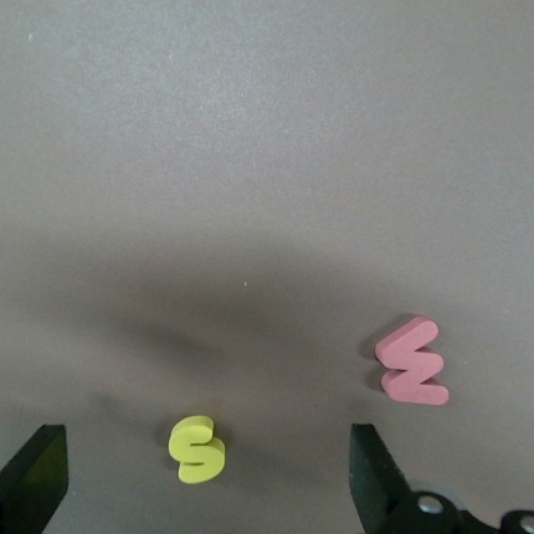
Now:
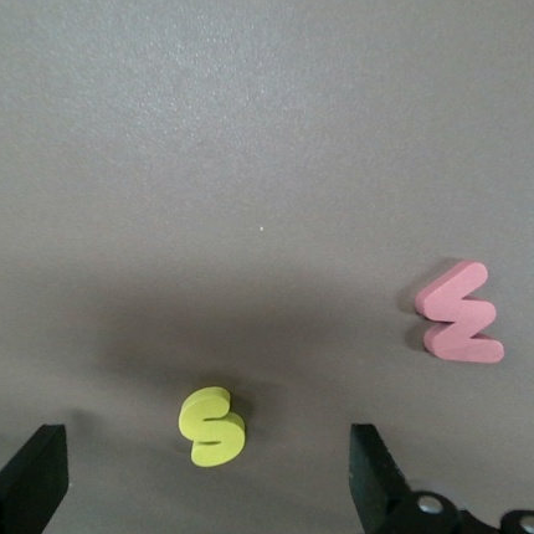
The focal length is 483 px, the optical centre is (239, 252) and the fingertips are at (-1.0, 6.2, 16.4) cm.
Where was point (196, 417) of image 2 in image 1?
[183, 442]
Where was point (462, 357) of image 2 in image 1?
[412, 399]
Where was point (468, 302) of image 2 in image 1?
[420, 354]
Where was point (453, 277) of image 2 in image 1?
[409, 332]
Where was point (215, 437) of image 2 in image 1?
[199, 459]
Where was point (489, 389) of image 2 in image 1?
[435, 425]
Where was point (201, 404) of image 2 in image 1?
[188, 432]
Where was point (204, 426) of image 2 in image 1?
[190, 450]
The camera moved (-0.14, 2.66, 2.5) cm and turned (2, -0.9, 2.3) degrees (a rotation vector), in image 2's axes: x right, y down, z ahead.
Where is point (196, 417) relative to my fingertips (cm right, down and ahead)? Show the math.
Match in image 1: (183, 442)
Lens distortion: small
Without the rotation = (183, 442) rotated by (-2, 0.9, -2.3) degrees = (198, 463)
Parallax in y = 463 - 417 = 46 px
Pixels from centre = 463 - 252 = 211 px
Depth = (focal length · move down - pixels from centre · move ahead) / parallax = (483 · 2.66 - 211 · 2.5) / 46 = (1284.78 - 527.5) / 46 = 757.28 / 46 = 16.5 cm
Right of the camera = (x - centre x) · depth / focal length = (196 - 239) · 16.5 / 483 = -1.5 cm
Down from the camera = (y - centre y) · depth / focal length = (417 - 252) · 16.5 / 483 = 5.6 cm
Offset = (right, down, depth) - fingertips = (-1.5, 5.6, 16.5) - (-1.0, 6.2, 16.4) = (-0.5, -0.6, 0.1) cm
Would closing now pinch that exact spot? yes
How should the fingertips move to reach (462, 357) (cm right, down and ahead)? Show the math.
Match in image 1: (412, 399)
Lens distortion: small
Without the rotation = (412, 399) rotated by (-2, 0.9, -2.3) degrees = (429, 411)
Parallax in y = 411 - 357 = 54 px
Pixels from centre = 411 - 252 = 159 px
Depth = (focal length · move down - pixels from centre · move ahead) / parallax = (483 · 2.66 - 159 · 2.5) / 54 = (1284.78 - 397.5) / 54 = 887.28 / 54 = 16.4 cm
Right of the camera = (x - centre x) · depth / focal length = (462 - 239) · 16.4 / 483 = 7.6 cm
Down from the camera = (y - centre y) · depth / focal length = (357 - 252) · 16.4 / 483 = 3.6 cm
Offset = (right, down, depth) - fingertips = (7.6, 3.6, 16.4) - (-1.0, 6.2, 16.4) = (8.6, -2.6, 0.0) cm
Would closing now pinch that exact spot? no
